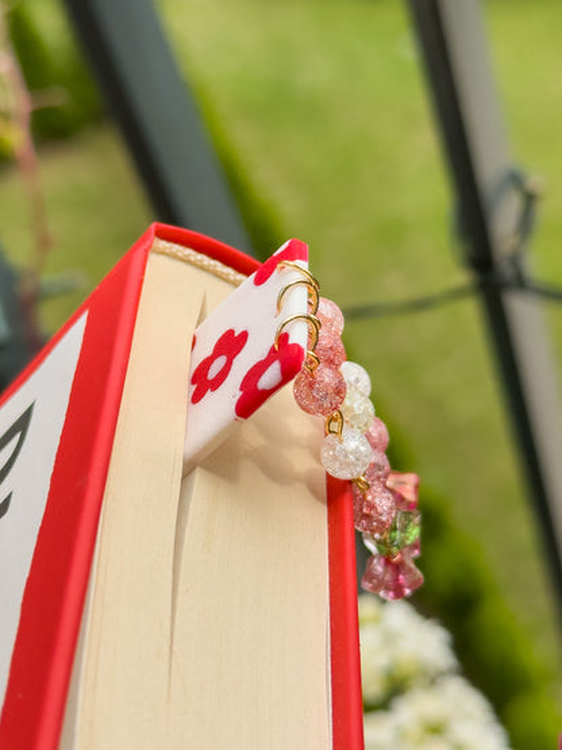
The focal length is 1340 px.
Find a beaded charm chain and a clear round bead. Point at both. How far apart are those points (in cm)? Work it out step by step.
Beaded charm chain: pixel (361, 453), depth ≈ 21.6 cm
Clear round bead: pixel (346, 454), depth ≈ 21.5 cm
Difference in the image plane ≈ 0.2 cm
Depth difference = 21.6 − 21.5 = 0.1 cm
Straight-line distance = √(difference in the image plane² + depth difference²) = √(0.2² + 0.1²) = 0.2 cm
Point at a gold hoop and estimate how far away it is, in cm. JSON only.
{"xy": [300, 318], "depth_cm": 20.0}
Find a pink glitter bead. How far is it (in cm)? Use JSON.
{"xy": [392, 576], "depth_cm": 24.0}
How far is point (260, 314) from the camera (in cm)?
21.2
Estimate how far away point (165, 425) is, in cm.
21.2
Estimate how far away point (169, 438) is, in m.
0.210
